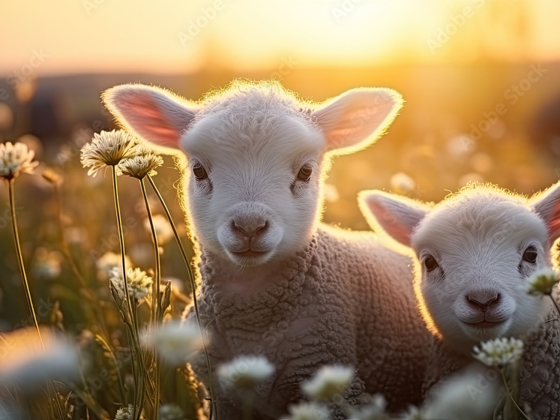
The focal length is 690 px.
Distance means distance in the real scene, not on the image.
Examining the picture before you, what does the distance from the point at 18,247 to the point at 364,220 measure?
4513 millimetres

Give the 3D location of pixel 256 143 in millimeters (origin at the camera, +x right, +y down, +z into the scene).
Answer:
(-109, -313, 3238)

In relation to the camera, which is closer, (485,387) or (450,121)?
(485,387)

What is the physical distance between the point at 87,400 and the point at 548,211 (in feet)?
7.39

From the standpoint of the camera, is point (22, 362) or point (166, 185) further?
point (166, 185)

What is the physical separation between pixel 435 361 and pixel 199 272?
4.23ft

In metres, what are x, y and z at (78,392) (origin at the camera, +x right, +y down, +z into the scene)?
(-0.74, 0.67, 2.53)

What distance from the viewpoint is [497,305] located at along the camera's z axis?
9.21 ft

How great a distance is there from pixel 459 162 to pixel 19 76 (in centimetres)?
492

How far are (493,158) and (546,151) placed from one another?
77.1 inches

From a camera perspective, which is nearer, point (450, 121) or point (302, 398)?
point (302, 398)

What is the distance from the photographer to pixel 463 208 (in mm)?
3134

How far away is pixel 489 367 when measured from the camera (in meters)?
3.11

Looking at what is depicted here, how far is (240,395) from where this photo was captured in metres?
3.25

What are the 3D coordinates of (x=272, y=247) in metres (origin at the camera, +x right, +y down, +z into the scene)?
(-0.03, 0.17, 3.05)

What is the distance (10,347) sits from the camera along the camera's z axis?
2722 mm

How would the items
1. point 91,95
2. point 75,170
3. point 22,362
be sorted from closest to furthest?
point 22,362 → point 75,170 → point 91,95

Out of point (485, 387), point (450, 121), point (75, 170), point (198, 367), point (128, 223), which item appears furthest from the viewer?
point (450, 121)

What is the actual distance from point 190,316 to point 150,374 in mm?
632

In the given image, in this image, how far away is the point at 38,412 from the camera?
2703mm

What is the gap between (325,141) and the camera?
12.0ft

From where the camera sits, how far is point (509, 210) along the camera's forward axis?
3.08 meters

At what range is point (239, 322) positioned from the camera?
3.35m
